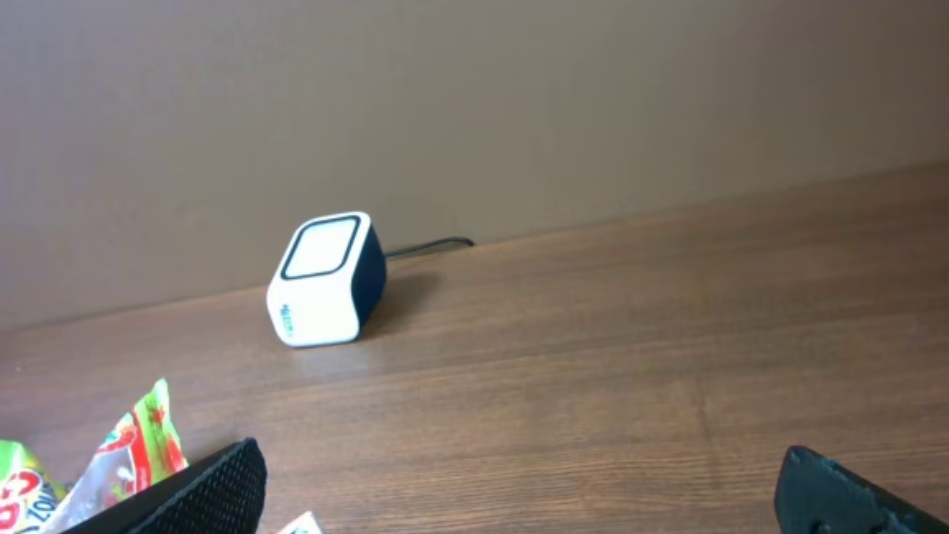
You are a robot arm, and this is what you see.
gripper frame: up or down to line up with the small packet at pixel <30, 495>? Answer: Move the gripper down.
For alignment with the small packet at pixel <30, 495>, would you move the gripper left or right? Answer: Looks like left.
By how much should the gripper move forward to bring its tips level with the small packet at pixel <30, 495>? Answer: Roughly 0.166 meters.
